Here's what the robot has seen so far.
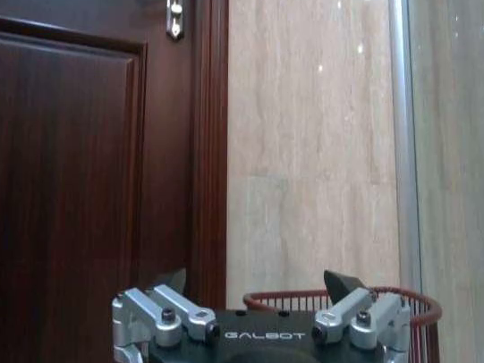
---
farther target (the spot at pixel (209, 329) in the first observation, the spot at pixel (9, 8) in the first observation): the spot at pixel (9, 8) in the first observation
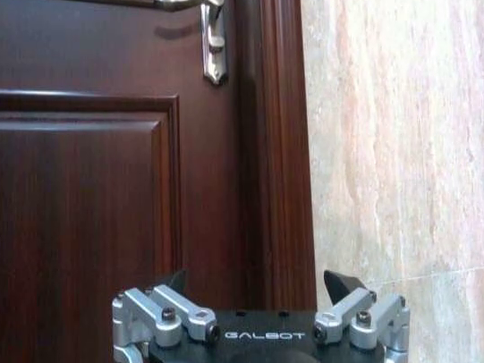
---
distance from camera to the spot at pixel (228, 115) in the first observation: 26.8 inches
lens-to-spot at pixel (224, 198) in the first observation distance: 25.0 inches
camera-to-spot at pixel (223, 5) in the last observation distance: 19.9 inches
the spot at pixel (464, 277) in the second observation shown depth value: 20.4 inches
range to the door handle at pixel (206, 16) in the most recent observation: 20.6 inches
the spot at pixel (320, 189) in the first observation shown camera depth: 28.7 inches
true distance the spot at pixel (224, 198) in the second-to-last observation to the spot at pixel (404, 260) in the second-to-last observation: 19.5 inches
